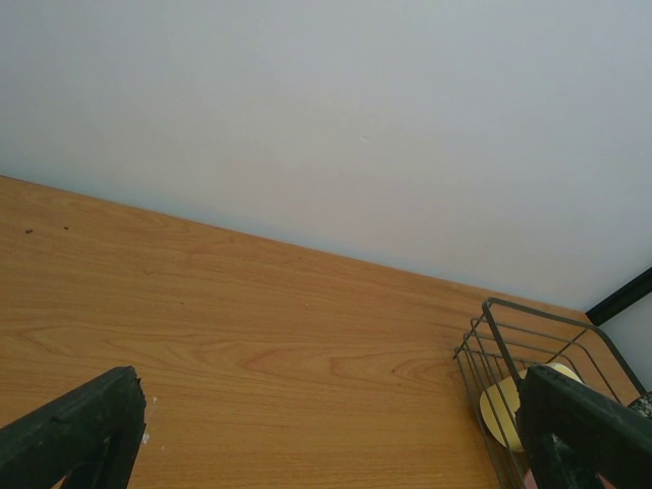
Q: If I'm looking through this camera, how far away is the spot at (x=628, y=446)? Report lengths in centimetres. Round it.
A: 6 centimetres
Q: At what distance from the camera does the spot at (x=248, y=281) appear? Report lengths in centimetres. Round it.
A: 51 centimetres
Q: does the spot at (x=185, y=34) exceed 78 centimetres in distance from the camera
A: Nope
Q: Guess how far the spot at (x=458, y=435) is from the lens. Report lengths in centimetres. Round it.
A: 49 centimetres
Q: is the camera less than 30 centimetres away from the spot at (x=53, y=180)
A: Nope
